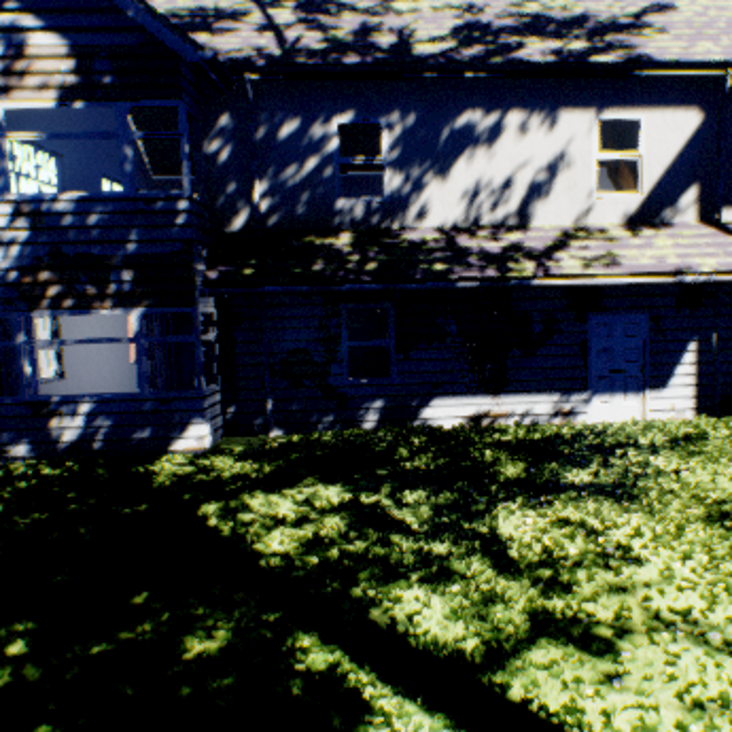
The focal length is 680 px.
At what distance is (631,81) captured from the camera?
504 inches

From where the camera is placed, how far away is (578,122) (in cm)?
1292

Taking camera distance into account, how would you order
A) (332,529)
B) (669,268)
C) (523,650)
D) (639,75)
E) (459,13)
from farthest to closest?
(459,13) > (639,75) > (669,268) > (332,529) > (523,650)

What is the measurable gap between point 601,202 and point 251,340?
739cm

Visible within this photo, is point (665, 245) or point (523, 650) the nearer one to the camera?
point (523, 650)

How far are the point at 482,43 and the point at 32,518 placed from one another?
11.4 m

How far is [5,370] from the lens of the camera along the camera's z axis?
43.6ft

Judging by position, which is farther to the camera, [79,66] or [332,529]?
[79,66]

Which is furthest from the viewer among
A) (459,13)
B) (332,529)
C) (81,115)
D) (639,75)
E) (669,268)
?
(81,115)

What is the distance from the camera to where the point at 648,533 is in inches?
311

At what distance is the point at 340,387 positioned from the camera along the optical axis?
1363 centimetres

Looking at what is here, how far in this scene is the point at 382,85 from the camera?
1312 cm

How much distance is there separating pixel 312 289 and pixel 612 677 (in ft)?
27.2

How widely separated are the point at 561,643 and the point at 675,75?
449 inches

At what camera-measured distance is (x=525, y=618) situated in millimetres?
6231

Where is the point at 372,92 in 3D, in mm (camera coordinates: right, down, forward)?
(180, -5177, 13138)

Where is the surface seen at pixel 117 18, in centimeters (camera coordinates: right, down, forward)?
(-409, -583, 1220)

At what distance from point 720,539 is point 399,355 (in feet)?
24.0

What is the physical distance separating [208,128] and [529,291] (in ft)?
22.5

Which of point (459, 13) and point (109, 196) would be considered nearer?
point (109, 196)

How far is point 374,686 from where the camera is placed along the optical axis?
5.46 m

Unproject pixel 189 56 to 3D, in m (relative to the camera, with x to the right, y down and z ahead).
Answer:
(-2.80, -5.03, 11.67)

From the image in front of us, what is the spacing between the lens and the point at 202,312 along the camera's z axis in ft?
45.1
